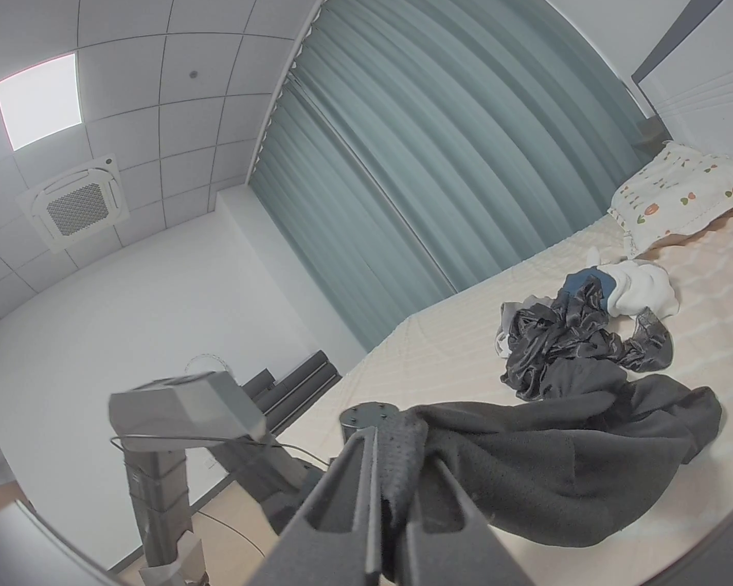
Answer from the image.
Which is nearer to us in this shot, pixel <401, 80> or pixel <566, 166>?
pixel <566, 166>
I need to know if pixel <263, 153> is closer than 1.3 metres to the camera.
no
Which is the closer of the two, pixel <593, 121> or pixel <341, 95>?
pixel <593, 121>
